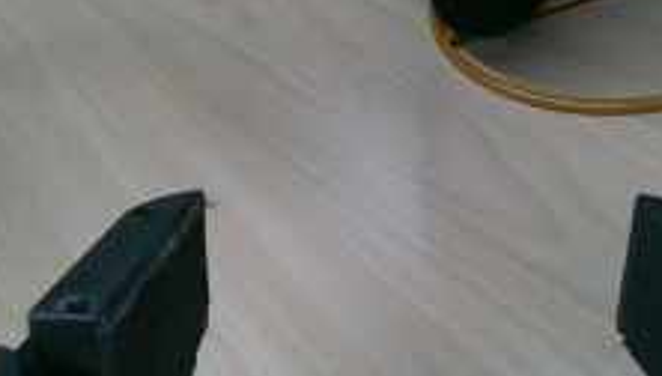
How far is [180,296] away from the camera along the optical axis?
88 millimetres

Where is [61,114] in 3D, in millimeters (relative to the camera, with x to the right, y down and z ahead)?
(-133, -36, 322)

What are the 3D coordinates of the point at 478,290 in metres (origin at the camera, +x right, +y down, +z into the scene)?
(0.047, 0.033, 0.205)

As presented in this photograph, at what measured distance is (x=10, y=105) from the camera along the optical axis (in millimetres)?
339

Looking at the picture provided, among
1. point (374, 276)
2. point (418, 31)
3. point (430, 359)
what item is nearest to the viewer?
point (430, 359)

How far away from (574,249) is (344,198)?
83 millimetres

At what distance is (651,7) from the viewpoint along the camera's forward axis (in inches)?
10.65

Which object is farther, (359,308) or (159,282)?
(359,308)

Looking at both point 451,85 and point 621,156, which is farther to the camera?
point 451,85

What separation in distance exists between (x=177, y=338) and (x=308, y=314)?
130 mm

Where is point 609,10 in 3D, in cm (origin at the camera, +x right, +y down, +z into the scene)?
(12.1, -7.7, 27.5)

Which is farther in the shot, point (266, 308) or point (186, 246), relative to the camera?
point (266, 308)

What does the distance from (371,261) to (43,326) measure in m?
0.161

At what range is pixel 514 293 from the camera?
20.1cm

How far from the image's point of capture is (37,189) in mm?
290

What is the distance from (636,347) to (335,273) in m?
0.133

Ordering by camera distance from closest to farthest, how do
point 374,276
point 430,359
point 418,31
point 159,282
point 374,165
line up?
point 159,282, point 430,359, point 374,276, point 374,165, point 418,31

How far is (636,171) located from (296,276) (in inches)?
4.82

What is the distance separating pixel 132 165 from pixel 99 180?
0.050 ft

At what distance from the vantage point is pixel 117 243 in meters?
0.084

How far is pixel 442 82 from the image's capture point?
0.271 meters

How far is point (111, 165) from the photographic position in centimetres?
28.8

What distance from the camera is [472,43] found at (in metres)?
0.283
